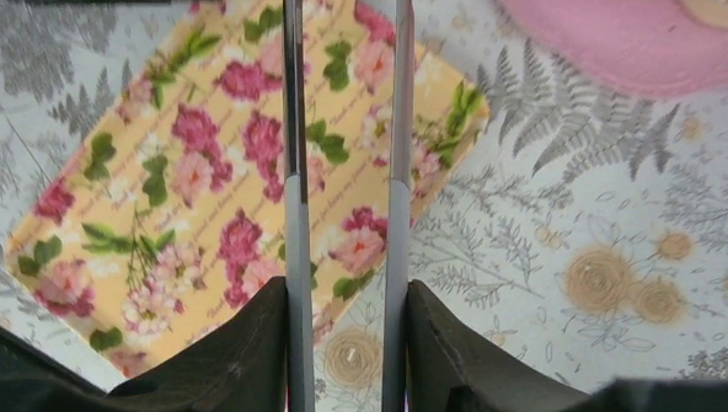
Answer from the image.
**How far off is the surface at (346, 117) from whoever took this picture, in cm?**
Approximately 36.8 centimetres.

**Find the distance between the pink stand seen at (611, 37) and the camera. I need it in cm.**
The camera is 36.6 centimetres from the pink stand seen at (611, 37).

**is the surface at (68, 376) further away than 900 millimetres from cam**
No.

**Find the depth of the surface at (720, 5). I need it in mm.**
Depth: 342 millimetres.

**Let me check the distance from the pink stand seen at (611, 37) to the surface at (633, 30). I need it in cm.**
I'd say 1.6 centimetres.

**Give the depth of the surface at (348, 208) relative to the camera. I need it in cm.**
36.2 centimetres.

